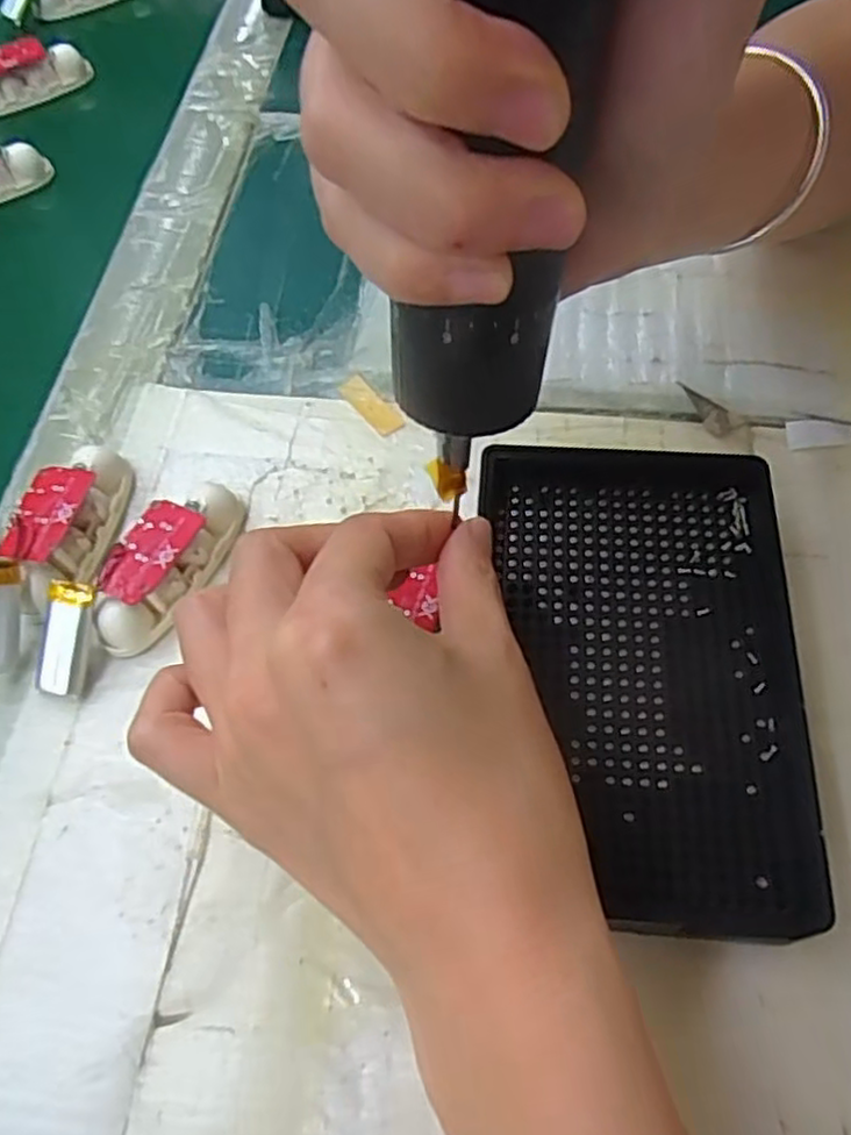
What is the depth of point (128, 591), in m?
0.24
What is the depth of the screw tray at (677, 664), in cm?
23.2
